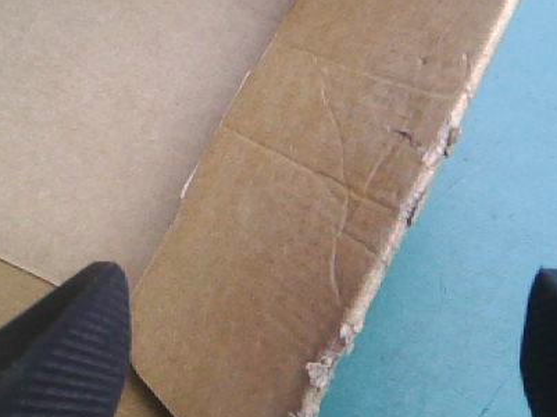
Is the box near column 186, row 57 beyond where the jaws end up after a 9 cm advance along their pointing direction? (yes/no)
Yes.
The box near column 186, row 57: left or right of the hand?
Left, no doubt.
